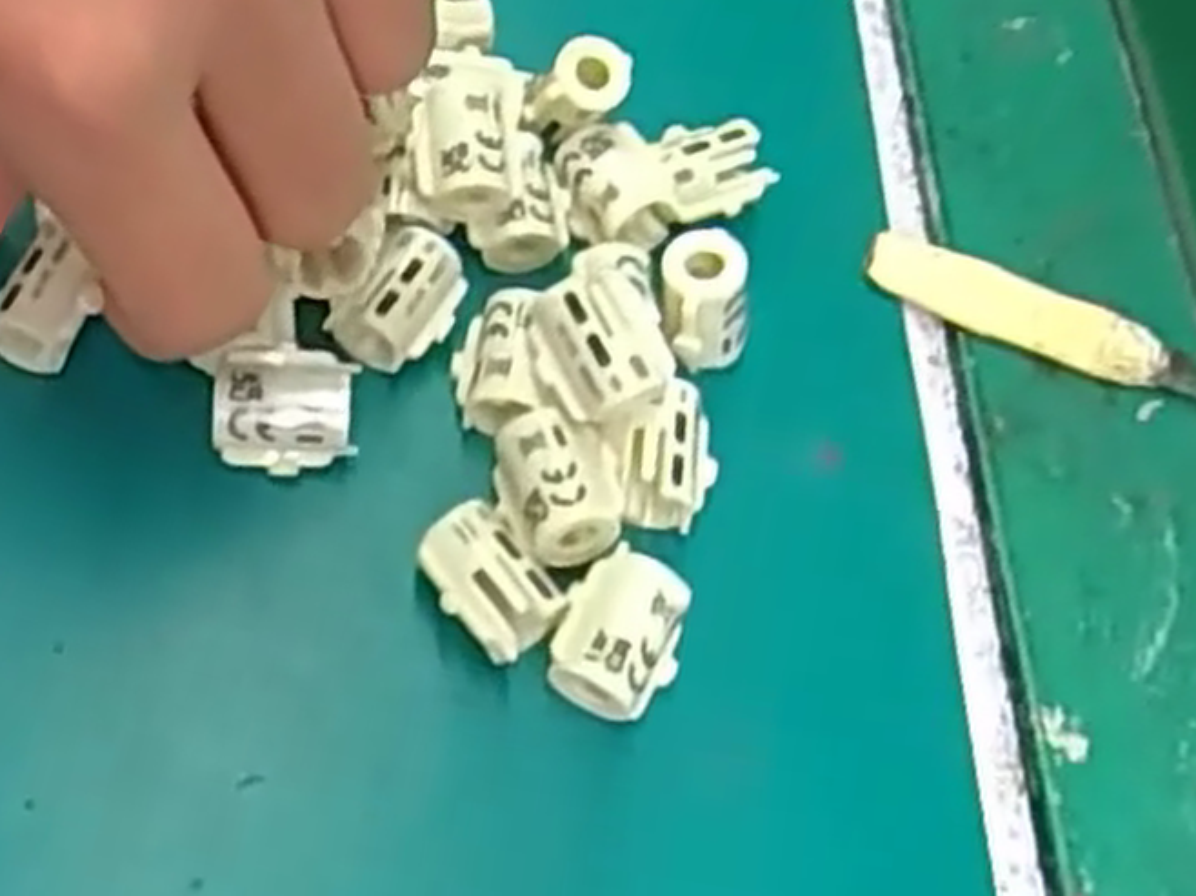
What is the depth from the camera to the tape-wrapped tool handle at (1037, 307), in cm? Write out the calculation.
Opposite edges: (868, 256), (1170, 368)
Physical size across the view ≈ 5.7 cm
Size in the image = √((1170 − 868)² + (368 − 256)²) = 322 px
Focal length ≈ 1460 px
Distance from the camera = focal length × physical size / size in the image = 1460 × 5.7 / 322 = 25.8 cm
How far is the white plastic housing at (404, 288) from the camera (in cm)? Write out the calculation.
Opposite edges: (446, 239), (353, 362)
Physical size across the view ≈ 2.6 cm
Size in the image = √((446 − 353)² + (362 − 239)²) = 154 px
Distance from the camera = focal length × physical size / size in the image = 1460 × 2.6 / 154 = 24.6 cm
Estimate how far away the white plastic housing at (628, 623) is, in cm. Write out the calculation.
Opposite edges: (656, 559), (585, 712)
Physical size across the view ≈ 2.5 cm
Size in the image = √((656 − 585)² + (712 − 559)²) = 169 px
Distance from the camera = focal length × physical size / size in the image = 1460 × 2.5 / 169 = 21.6 cm
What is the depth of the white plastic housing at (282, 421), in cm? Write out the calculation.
Opposite edges: (210, 413), (350, 413)
Physical size across the view ≈ 2.3 cm
Size in the image = 350 − 210 = 140 px
Distance from the camera = focal length × physical size / size in the image = 1460 × 2.3 / 140 = 24.0 cm
